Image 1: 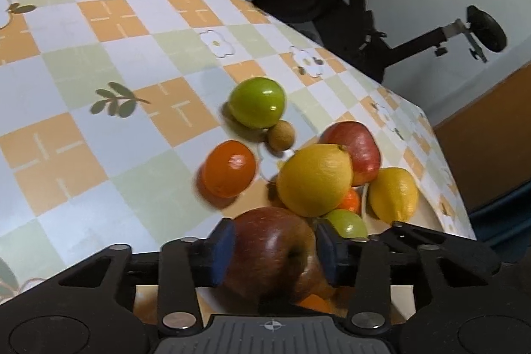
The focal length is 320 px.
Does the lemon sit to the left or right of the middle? Right.
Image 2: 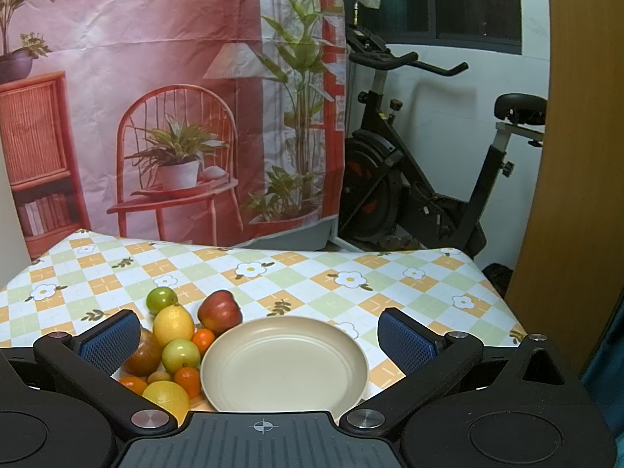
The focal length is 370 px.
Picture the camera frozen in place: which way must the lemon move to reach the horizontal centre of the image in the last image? Right.
